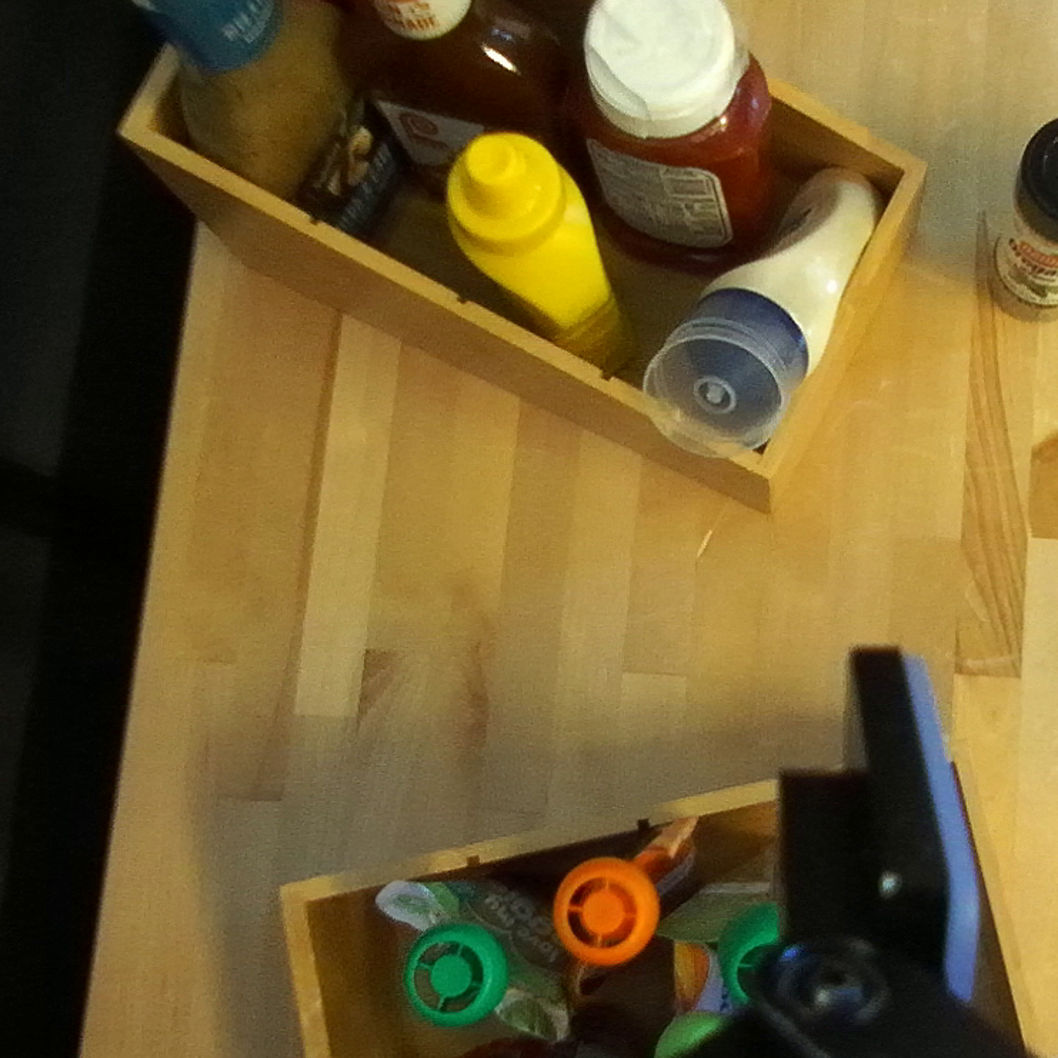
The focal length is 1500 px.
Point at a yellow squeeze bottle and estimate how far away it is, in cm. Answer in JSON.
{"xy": [523, 229], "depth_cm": 52.3}
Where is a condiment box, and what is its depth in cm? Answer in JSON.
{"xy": [400, 283], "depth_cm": 57.2}
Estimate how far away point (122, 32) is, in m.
0.904
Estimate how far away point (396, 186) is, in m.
0.630
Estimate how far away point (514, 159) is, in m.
0.511
